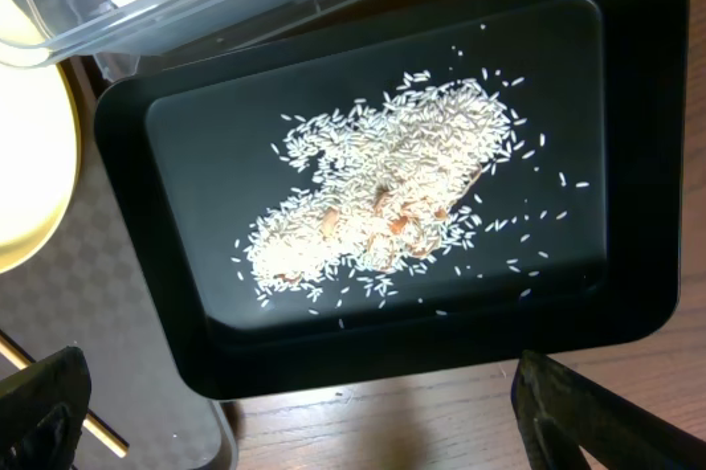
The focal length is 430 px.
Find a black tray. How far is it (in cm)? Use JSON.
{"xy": [188, 121], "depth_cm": 24.4}
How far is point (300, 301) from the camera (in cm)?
27.4
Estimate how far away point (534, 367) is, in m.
0.087
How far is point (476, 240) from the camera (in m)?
0.252
